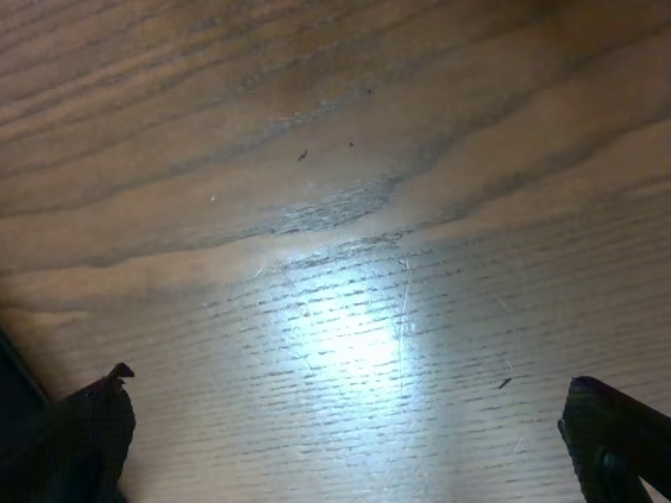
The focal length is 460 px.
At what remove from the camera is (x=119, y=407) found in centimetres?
9.2

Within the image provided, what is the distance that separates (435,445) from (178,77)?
0.588 ft

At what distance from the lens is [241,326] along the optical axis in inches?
7.45

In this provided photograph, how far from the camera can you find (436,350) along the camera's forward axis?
0.589ft

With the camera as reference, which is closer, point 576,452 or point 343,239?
point 576,452

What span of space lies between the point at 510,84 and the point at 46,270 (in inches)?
7.63

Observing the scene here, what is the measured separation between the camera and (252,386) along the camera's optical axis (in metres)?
0.20

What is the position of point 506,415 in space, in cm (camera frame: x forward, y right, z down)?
(18.7, 7.1, 6.8)

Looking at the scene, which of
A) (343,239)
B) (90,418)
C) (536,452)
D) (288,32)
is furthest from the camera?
(536,452)

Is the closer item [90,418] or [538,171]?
[90,418]

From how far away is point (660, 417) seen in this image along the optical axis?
72mm

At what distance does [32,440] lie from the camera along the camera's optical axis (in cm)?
6.8

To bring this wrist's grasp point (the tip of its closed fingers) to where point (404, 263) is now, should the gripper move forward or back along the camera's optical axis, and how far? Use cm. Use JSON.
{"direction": "forward", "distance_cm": 7.2}

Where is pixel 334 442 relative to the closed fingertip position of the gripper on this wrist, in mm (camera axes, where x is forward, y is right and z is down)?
(112, -2, 53)

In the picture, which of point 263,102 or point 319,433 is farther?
point 319,433

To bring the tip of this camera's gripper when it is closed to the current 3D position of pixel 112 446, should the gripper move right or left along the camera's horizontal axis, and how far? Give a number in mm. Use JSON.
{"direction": "left", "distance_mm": 45}

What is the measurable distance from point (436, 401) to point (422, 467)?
3.8 centimetres

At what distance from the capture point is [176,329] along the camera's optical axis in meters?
0.20

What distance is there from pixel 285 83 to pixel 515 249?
97 mm

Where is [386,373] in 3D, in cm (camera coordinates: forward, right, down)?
(18.8, 2.1, 5.1)

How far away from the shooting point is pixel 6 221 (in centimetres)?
18.6

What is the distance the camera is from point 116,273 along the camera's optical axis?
7.40 inches

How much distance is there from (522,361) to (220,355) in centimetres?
12.5

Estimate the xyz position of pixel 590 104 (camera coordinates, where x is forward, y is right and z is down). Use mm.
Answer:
(137, 79, -45)

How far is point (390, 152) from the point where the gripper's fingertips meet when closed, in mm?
90

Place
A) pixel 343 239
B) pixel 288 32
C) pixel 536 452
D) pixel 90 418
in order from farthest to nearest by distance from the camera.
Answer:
pixel 536 452 > pixel 343 239 > pixel 288 32 > pixel 90 418

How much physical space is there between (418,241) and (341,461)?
11.5 cm
